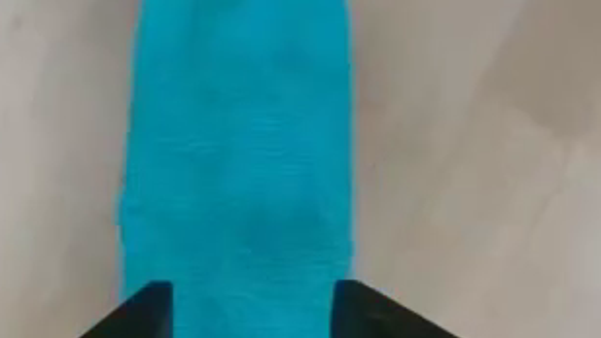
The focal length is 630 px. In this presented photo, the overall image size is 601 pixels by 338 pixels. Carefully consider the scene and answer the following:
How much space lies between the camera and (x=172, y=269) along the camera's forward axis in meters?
0.19

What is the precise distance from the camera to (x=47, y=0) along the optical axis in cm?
22.1

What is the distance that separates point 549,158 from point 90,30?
0.18 m

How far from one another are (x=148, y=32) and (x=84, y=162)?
2.08 inches

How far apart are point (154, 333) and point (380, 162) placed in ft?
0.57

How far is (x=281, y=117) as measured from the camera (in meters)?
0.21

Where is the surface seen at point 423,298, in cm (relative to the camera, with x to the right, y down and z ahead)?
(4.4, 4.9, 24.3)

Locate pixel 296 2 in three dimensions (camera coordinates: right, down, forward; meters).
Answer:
(-0.002, -0.055, 0.213)

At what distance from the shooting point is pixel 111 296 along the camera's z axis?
212 millimetres

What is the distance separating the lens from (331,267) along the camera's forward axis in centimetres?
20.5

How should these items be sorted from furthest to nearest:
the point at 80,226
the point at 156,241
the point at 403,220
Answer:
the point at 403,220 > the point at 80,226 > the point at 156,241

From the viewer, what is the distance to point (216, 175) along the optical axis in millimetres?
199

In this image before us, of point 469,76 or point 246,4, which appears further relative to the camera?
point 469,76

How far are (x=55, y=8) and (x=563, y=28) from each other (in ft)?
0.65

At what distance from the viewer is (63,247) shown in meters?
0.21

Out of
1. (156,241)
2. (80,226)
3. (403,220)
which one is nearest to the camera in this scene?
(156,241)

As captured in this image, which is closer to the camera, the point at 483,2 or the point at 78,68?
the point at 78,68

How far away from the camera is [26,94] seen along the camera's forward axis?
0.21 meters

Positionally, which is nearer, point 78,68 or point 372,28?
point 78,68

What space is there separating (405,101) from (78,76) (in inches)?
4.86

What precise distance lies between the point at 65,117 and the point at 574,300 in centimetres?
20.5

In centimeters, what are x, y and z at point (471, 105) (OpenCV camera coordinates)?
(6.4, -2.4, 26.0)

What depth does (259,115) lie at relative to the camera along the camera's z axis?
0.20m
